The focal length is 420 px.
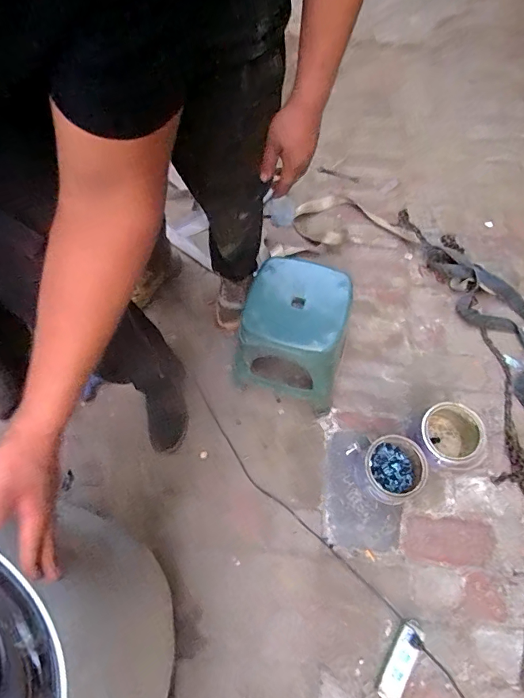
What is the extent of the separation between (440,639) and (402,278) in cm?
106.5

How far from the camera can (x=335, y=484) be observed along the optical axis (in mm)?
1167

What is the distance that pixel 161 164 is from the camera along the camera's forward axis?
0.380 meters

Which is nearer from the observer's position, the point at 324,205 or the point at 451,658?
the point at 451,658

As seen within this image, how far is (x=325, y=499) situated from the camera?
114.9cm

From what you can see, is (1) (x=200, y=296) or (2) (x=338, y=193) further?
(2) (x=338, y=193)

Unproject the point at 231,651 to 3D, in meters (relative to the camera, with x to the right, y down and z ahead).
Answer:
(-0.072, 0.730, 1.001)

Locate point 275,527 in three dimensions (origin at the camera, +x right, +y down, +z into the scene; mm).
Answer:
(37, 481, 1120)

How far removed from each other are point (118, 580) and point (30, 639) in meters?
0.361

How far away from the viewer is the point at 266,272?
40.66 inches

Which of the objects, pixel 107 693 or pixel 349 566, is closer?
pixel 107 693

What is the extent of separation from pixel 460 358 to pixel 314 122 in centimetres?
93.6

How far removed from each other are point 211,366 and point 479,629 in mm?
983

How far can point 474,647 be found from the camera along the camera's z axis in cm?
100.3

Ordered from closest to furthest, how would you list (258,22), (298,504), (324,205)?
(258,22) < (298,504) < (324,205)

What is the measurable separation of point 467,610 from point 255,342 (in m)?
0.863

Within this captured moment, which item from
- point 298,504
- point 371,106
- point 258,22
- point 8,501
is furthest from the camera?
point 371,106

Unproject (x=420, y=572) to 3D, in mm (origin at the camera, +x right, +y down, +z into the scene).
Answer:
(414, 585, 1077)

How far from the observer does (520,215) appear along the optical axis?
166.7cm

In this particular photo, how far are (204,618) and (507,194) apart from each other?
1850mm

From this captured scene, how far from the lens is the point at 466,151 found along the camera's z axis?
171.1cm

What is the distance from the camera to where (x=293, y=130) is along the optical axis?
653 millimetres

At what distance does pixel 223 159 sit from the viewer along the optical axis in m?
0.734
